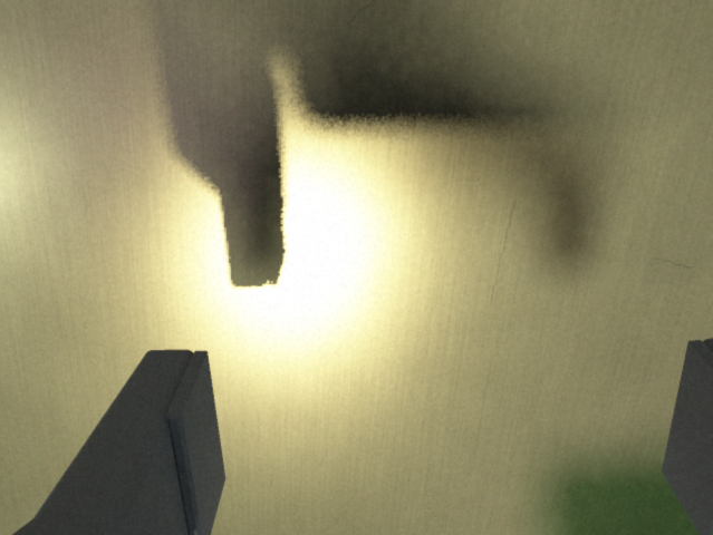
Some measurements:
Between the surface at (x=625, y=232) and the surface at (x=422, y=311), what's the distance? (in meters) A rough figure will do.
~0.04 meters
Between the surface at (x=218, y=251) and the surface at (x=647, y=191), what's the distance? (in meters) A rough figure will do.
~0.08 meters
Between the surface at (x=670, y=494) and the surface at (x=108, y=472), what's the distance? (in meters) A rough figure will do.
~0.12 meters
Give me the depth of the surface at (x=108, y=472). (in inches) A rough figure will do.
~3 inches
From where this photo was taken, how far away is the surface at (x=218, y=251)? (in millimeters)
~119 millimeters
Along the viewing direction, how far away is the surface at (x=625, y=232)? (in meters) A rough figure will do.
~0.12 meters
